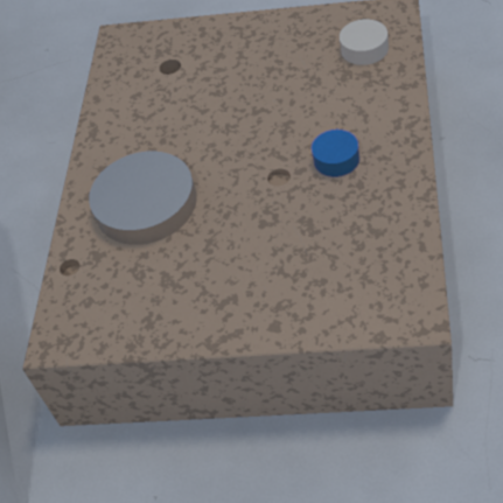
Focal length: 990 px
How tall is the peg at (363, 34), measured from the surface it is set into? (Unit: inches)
0.3 in
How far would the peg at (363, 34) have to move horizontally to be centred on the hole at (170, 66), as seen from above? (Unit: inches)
3.4 in
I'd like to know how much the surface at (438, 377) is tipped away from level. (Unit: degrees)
90°
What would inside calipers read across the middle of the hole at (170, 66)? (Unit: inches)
0.4 in
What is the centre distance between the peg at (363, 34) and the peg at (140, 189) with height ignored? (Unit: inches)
4.7 in
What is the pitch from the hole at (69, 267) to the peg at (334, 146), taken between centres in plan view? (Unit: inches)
4.4 in
